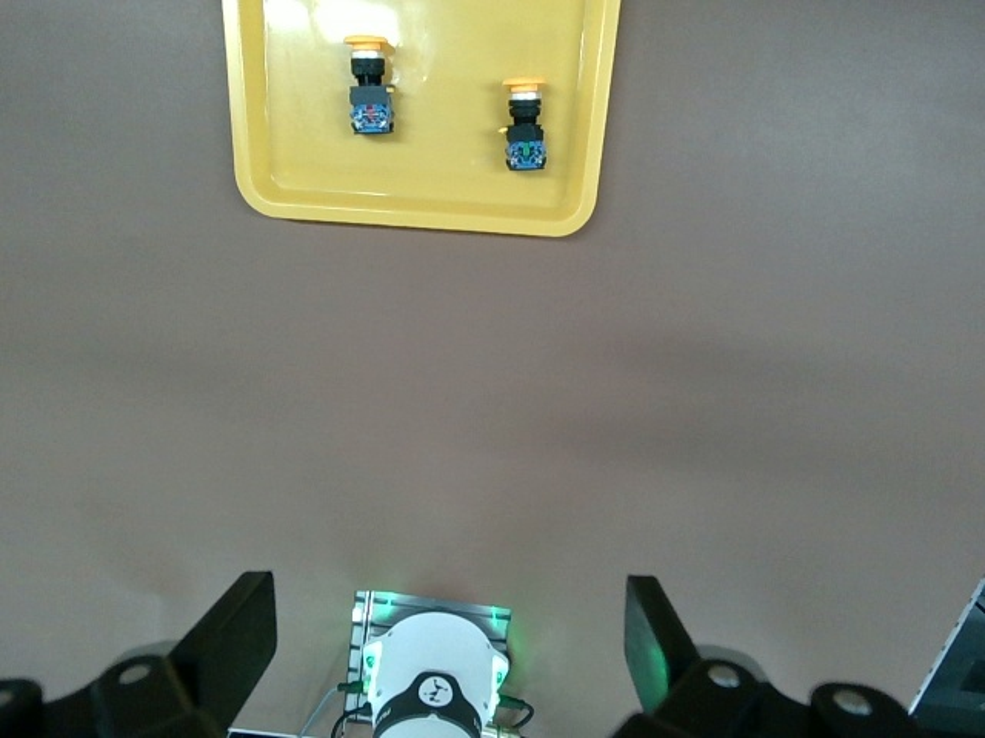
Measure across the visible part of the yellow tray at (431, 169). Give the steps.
True size ≈ 33.5 cm
Opposite edges: (231, 119), (607, 119)
Apparent size = 607 − 231 = 376 px
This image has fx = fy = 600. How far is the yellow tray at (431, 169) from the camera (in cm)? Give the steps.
Depth = focal length × true size / apparent size = 600 × 33.5 / 376 = 53.5 cm
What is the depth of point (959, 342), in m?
0.631
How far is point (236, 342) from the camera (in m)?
0.626
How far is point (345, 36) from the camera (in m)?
0.529
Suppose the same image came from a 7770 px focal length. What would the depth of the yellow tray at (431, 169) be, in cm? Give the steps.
Depth = focal length × true size / apparent size = 7770 × 33.5 / 376 = 692.3 cm
